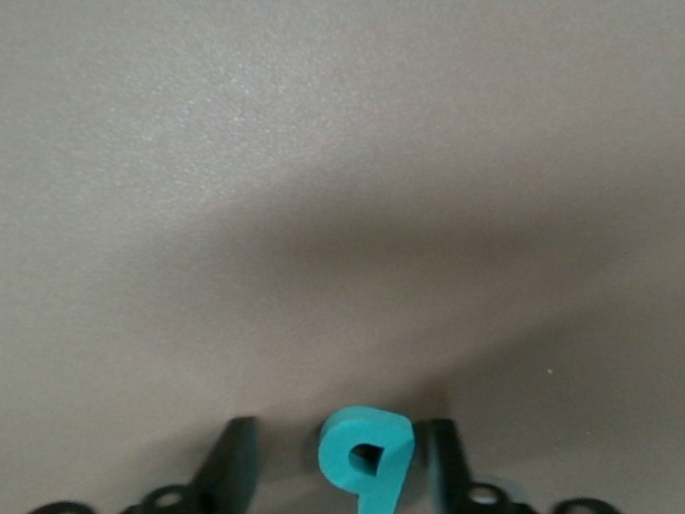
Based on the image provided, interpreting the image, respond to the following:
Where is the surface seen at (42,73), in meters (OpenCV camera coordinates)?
(-0.077, -0.047, 0.142)

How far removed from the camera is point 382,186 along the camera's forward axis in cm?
14.5

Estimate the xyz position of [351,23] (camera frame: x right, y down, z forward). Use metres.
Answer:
(0.002, -0.061, 0.139)

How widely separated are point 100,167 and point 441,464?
4.54 inches

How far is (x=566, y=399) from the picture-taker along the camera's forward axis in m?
0.153

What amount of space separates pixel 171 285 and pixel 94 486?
62mm

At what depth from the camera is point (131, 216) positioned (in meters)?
0.147

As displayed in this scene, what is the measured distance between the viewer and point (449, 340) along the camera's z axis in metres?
0.151

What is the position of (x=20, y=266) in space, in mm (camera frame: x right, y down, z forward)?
(-86, 2, 150)

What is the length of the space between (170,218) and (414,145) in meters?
0.068

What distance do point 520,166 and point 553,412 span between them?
2.80 inches

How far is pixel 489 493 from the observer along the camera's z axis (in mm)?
114

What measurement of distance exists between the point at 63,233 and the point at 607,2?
0.156 metres

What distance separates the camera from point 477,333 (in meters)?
0.150

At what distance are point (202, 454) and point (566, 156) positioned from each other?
0.130 m

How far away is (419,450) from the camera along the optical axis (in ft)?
0.512

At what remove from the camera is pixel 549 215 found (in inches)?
5.72

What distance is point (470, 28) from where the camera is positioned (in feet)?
0.454
